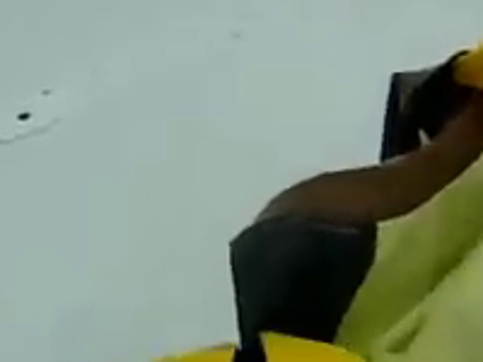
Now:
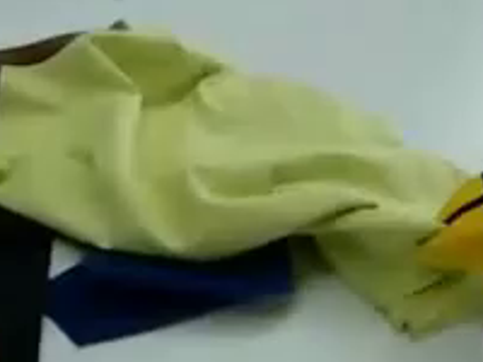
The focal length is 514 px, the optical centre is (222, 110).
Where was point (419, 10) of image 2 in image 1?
out of view
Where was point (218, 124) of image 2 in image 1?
hidden
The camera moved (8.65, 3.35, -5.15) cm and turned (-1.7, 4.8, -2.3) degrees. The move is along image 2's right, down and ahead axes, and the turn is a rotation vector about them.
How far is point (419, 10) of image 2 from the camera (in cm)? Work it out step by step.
In image 1: out of view, so can't triangulate
Estimated depth ~ 64.3 cm
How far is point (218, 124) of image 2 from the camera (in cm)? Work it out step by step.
In image 1: hidden, so can't triangulate
Estimated depth ~ 37.3 cm
